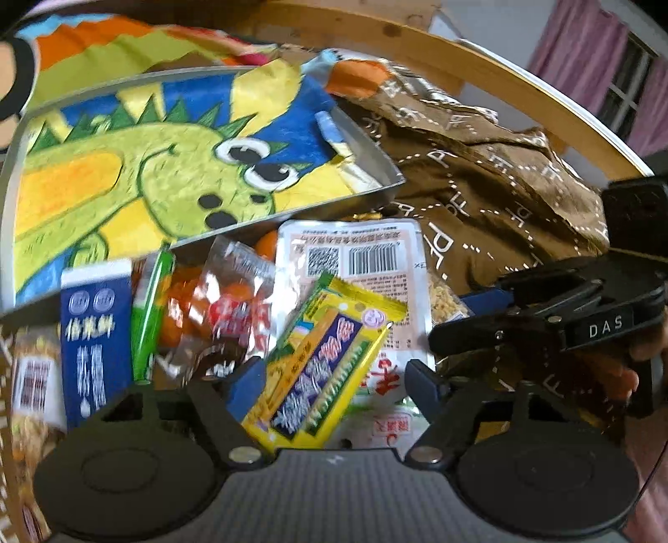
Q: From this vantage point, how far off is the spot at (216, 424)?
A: 0.070 meters
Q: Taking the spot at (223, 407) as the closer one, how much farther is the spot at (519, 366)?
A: 0.126 meters
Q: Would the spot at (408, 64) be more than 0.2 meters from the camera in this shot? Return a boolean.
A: true
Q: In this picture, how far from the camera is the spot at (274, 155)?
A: 0.288 meters
